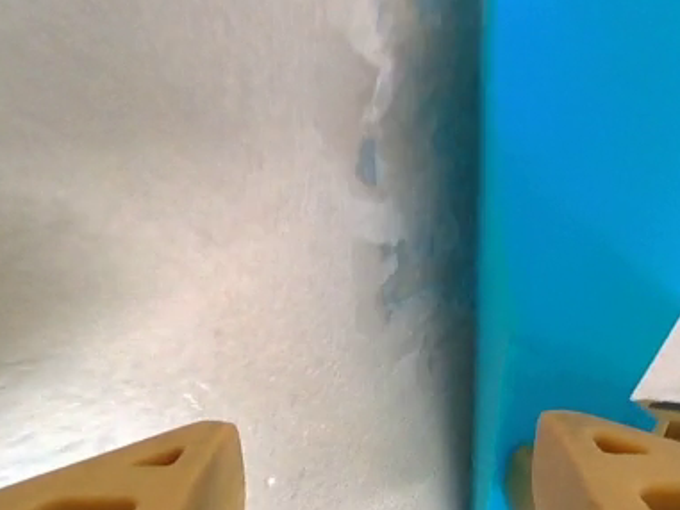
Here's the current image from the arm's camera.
**Tell me if the point at (564, 193) is nearer to the camera than 30 cm. Write 1 for yes and 0 for no.**
1

**Do you think the point at (125, 462) or the point at (127, 66) is closer to the camera?**
point at (125, 462)

**Tell me the distance from the viewpoint to the point at (116, 223). (Unit: centimetres) Leave out the unit.**
11.2

